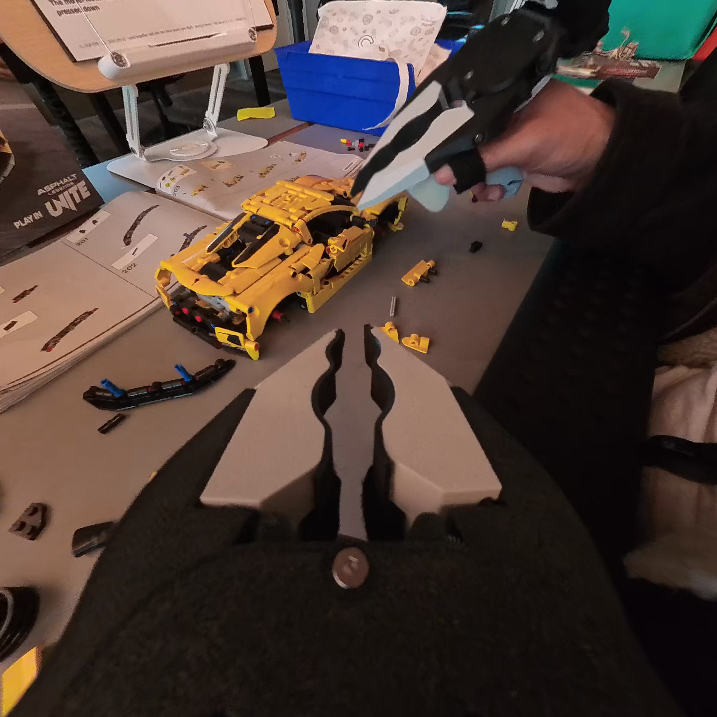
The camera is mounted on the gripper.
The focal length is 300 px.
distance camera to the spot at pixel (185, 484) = 2.6 in
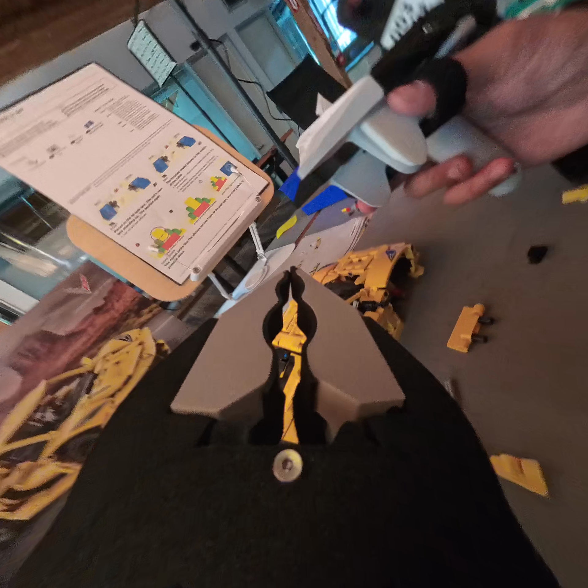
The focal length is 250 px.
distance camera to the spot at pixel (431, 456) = 2.2 in
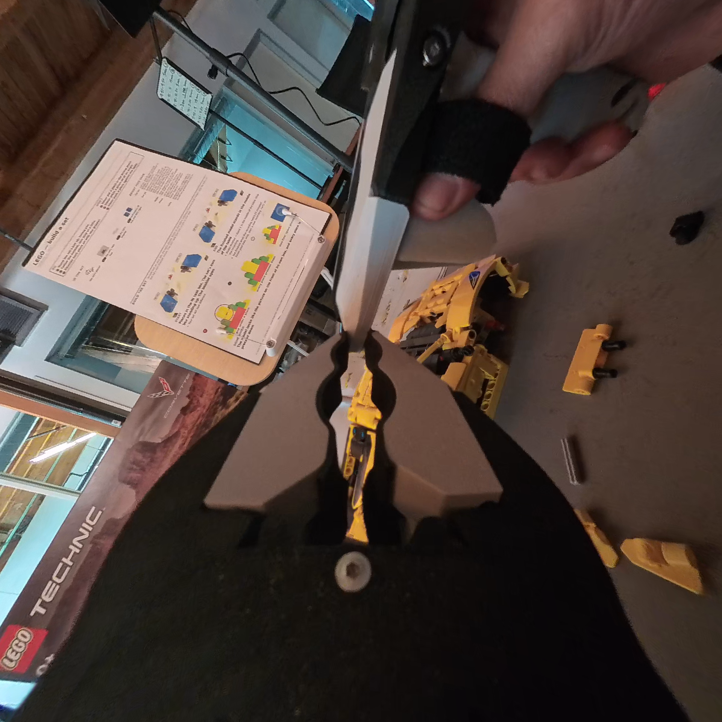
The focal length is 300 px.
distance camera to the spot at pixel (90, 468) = 151.2 in
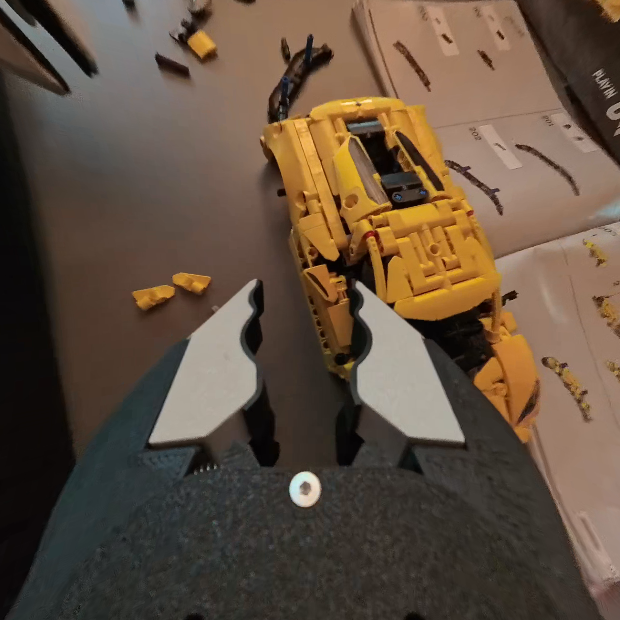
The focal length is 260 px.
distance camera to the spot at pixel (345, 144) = 6.0 in
